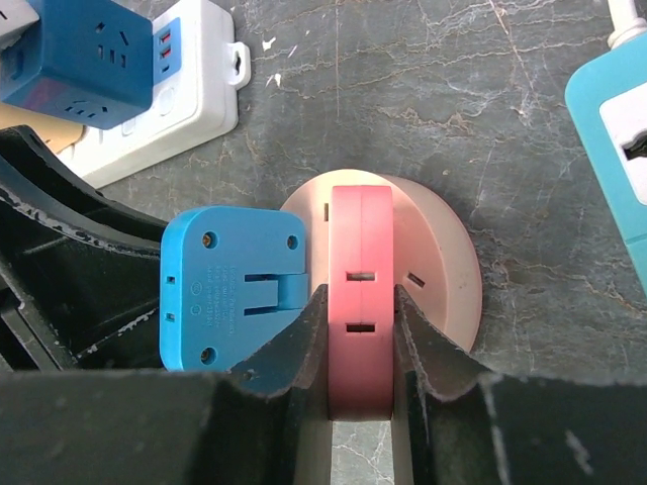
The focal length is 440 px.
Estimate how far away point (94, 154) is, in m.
0.303
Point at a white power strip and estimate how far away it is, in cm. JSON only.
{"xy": [193, 71], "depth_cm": 24.5}
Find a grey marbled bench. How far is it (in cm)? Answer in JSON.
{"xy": [446, 92], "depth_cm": 19.2}
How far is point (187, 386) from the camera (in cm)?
3.4
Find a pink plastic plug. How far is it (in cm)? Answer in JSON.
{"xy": [362, 243], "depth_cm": 11.5}
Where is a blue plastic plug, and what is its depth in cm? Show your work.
Location: (227, 283)
Edge pixels: (160, 288), (307, 288)
Apparent size = 307 - 160 = 147 px
Physical size ~ 5.6 cm
Distance from the camera = focal length * physical size / apparent size = 440 * 5.6 / 147 = 16.8 cm
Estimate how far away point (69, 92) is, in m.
0.240
